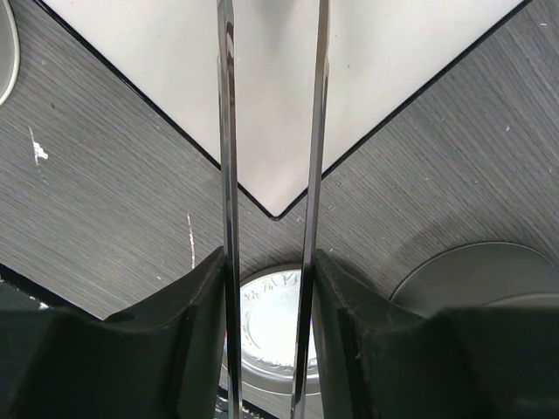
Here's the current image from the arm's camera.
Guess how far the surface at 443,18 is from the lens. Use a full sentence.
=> From the viewpoint of this photo, the surface at 443,18 is 16.3 cm away.
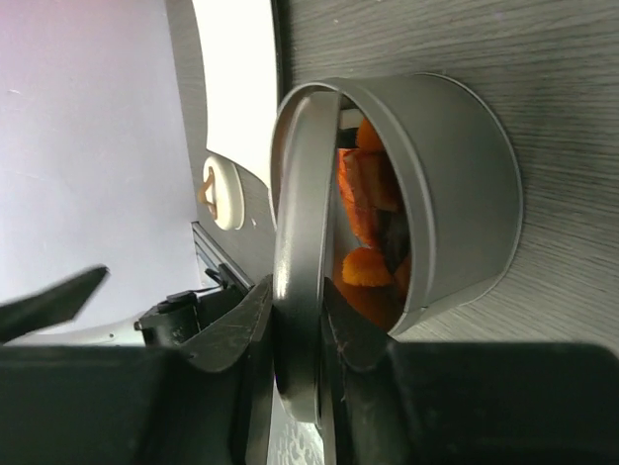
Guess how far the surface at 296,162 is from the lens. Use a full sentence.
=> From the viewpoint of this photo, the surface at 296,162 is 12.0 cm away.
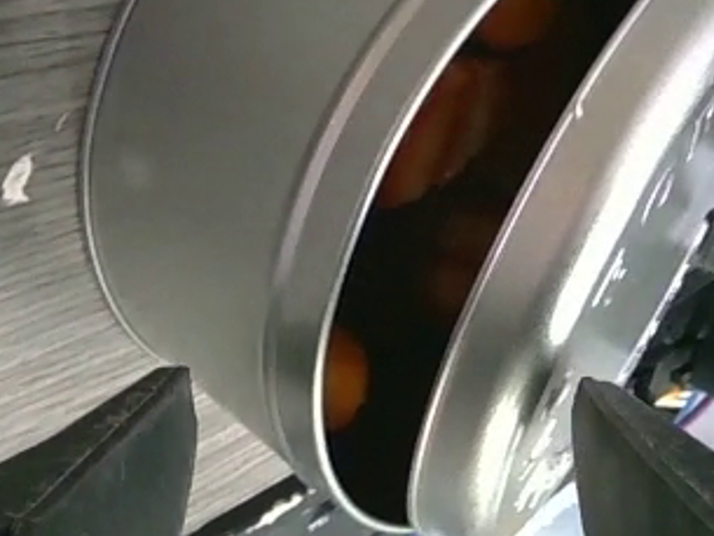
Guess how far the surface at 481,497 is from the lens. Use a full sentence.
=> From the viewpoint of this photo, the surface at 481,497 is 15.0 cm away.
